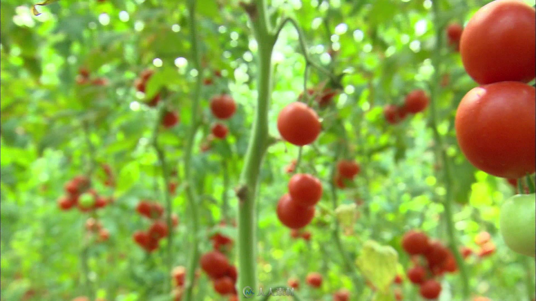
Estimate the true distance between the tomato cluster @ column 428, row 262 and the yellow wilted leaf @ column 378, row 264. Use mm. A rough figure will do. 627
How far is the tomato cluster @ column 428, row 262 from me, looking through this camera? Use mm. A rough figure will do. 1482
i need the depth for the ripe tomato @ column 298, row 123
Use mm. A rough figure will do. 778
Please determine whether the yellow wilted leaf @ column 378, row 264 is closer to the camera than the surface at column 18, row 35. Yep.
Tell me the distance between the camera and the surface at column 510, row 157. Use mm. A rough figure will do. 522
